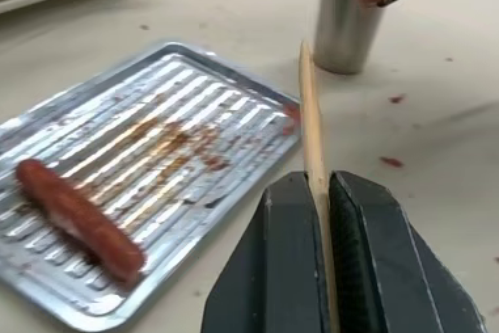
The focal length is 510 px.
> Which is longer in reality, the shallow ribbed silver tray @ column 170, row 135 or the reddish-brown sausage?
shallow ribbed silver tray
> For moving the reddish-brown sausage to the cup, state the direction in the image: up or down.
up
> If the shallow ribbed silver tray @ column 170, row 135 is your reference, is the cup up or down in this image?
up
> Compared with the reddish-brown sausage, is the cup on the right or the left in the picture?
right
